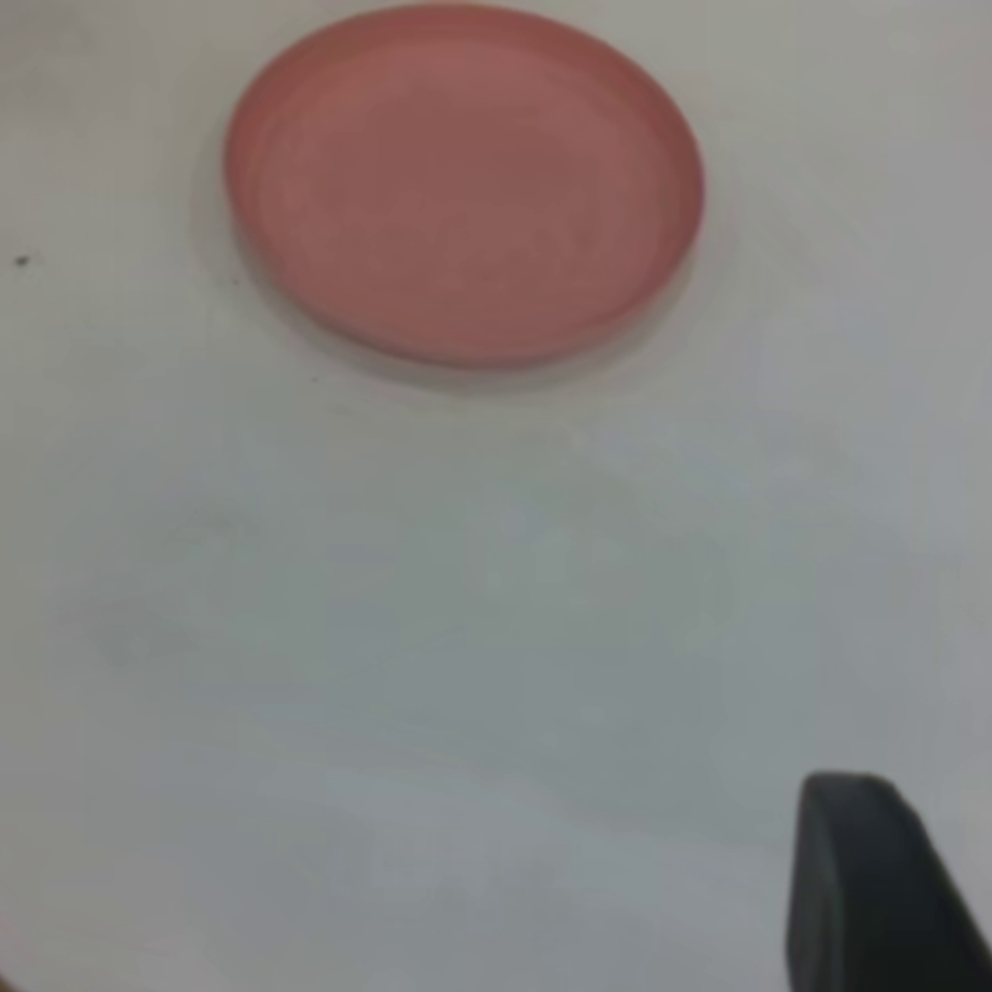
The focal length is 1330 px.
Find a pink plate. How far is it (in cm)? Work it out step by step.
Location: (463, 181)
Edge pixels: (229, 185), (702, 185)
Size in pixels = 702 − 229 = 473 px
Actual size ≈ 20.4 cm
Depth = focal length × actual size / size in pixels = 1330 × 20.4 / 473 = 57.4 cm
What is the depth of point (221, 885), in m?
0.423
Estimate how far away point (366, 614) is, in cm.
47.5
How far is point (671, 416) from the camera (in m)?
0.530
